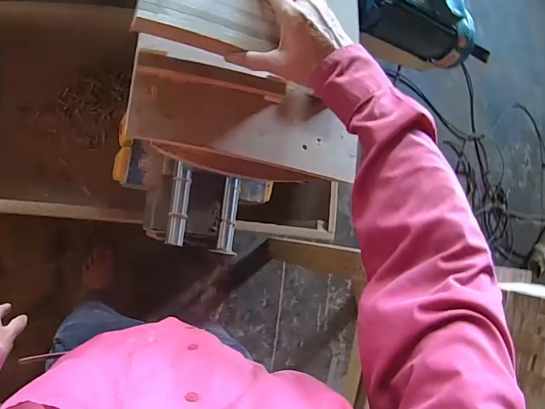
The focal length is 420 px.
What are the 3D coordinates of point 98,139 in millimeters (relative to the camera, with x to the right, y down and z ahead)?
(-560, -225, 1300)

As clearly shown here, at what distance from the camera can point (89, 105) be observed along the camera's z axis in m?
1.27

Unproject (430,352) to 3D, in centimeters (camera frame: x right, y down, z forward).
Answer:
(13.1, 10.8, 30.3)

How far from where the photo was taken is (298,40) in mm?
461

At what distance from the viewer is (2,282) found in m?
1.26

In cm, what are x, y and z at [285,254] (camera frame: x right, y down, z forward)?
(5.4, 19.5, 166.4)

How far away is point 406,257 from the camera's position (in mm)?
385

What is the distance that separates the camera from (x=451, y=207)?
1.241 feet

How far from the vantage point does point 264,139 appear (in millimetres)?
577

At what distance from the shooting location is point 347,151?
24.60 inches

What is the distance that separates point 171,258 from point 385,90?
1187 millimetres

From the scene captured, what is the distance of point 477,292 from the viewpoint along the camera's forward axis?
1.098 ft

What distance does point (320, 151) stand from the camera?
605 millimetres
